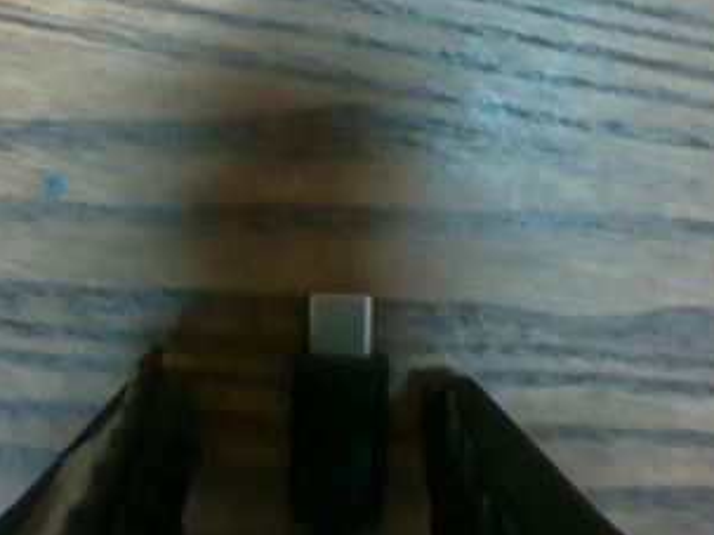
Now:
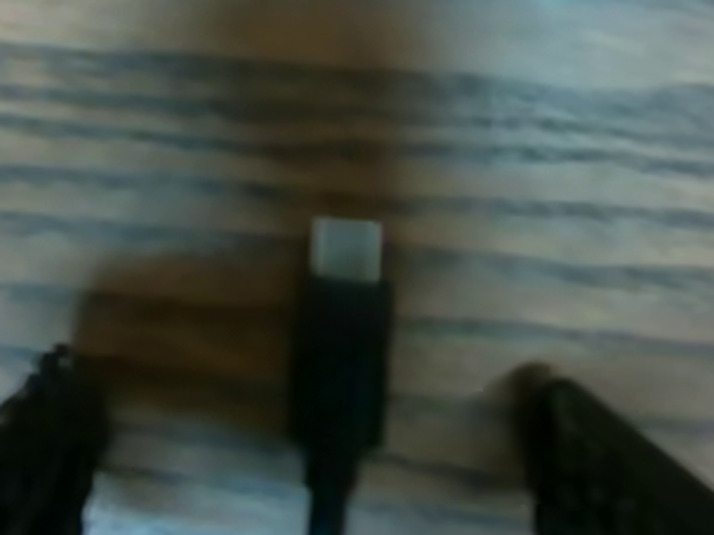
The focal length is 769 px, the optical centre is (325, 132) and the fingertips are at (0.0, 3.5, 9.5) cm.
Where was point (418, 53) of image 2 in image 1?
[417, 284]
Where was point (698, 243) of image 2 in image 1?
[696, 462]
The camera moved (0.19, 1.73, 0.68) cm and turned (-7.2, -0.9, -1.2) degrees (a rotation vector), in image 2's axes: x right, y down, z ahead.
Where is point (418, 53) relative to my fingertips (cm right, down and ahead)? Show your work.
Same point in image 1: (417, 284)
Lens distortion: small
With the camera's turn undone = (417, 284) rotated by (7.2, 0.9, 1.2) degrees = (425, 188)
Disparity in y = 188 − 53 = 135 px
Pixels from centre = 188 − 132 = 56 px
Depth = (focal length × move down − pixels from centre × move ahead) ÷ disparity = (769 × 1.73 − 56 × 0.68) ÷ 135 = (1330.37 − 38.08) ÷ 135 = 1292.29 ÷ 135 = 9.6 cm
Right of the camera = (x − centre x) × depth ÷ focal length = (418 − 325) × 9.6 ÷ 769 = 1.2 cm
Down from the camera = (y − centre y) × depth ÷ focal length = (53 − 132) × 9.6 ÷ 769 = -1.0 cm
Offset = (right, down, depth) − fingertips = (1.2, -1.0, 9.6) − (0.0, 3.5, 9.5) = (1.2, -4.5, 0.1) cm
Would closing now pinch that exact spot? no
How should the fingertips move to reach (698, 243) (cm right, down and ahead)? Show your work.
Same point in image 1: (696, 462)
Lens distortion: small
With the camera's turn undone = (696, 462) rotated by (7.2, 0.9, 1.2) degrees = (688, 362)
Disparity in y = 362 − 243 = 119 px
Pixels from centre = 362 − 132 = 230 px
Depth = (focal length × move down − pixels from centre × move ahead) ÷ disparity = (769 × 1.73 − 230 × 0.68) ÷ 119 = (1330.37 − 156.4) ÷ 119 = 1173.97 ÷ 119 = 9.9 cm
Right of the camera = (x − centre x) × depth ÷ focal length = (698 − 325) × 9.9 ÷ 769 = 4.8 cm
Down from the camera = (y − centre y) × depth ÷ focal length = (243 − 132) × 9.9 ÷ 769 = 1.4 cm
Offset = (right, down, depth) − fingertips = (4.8, 1.4, 9.9) − (0.0, 3.5, 9.5) = (4.8, -2.1, 0.4) cm
Would closing now pinch that exact spot? maybe
